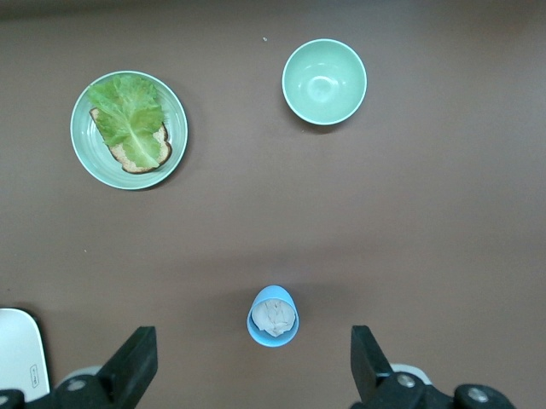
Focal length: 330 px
Question: Am I, at my fingertips, closer than 20 cm to the cup near (x=271, y=291)?
Answer: No

